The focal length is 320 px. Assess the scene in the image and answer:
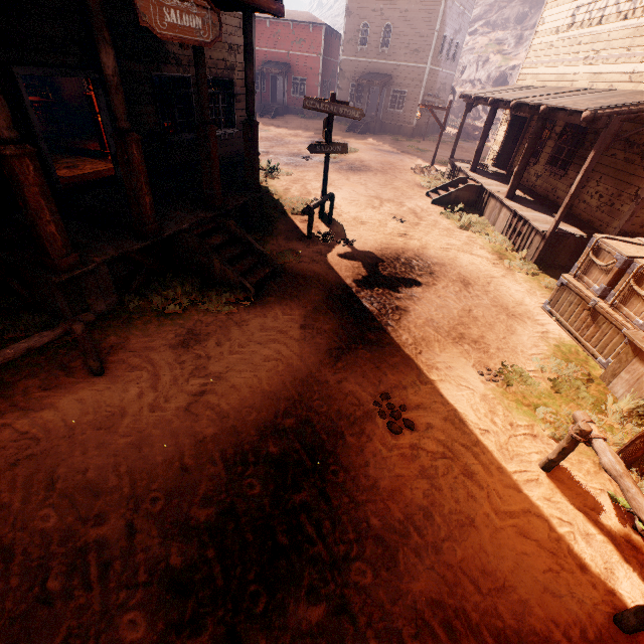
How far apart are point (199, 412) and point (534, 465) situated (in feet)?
14.7

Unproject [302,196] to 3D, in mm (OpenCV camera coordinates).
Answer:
(-746, -4760, 12234)

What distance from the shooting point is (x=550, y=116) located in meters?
8.83

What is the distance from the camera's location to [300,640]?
270 centimetres

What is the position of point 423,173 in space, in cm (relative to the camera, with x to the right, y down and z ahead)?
(527, -774, 1678)

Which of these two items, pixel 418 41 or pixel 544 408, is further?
pixel 418 41

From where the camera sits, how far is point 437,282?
7.91 metres

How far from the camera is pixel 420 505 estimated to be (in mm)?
3662

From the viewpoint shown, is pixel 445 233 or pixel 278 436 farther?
pixel 445 233

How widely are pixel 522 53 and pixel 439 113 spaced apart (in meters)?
24.5

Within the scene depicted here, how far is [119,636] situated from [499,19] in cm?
7311

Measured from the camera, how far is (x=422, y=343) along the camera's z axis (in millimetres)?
5977

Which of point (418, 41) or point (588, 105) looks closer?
point (588, 105)

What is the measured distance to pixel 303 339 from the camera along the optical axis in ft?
18.8

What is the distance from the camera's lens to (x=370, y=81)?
1094 inches

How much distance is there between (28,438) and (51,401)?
1.76ft

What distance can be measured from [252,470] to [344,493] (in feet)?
3.63

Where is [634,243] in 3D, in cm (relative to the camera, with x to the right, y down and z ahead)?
(592, -150, 610)

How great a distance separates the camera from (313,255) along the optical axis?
8.38 meters

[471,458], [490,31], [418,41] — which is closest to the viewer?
[471,458]

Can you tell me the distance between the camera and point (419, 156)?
72.2 feet

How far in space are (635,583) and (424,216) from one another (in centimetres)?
1076

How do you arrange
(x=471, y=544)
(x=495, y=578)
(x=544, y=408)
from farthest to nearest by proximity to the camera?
(x=544, y=408), (x=471, y=544), (x=495, y=578)
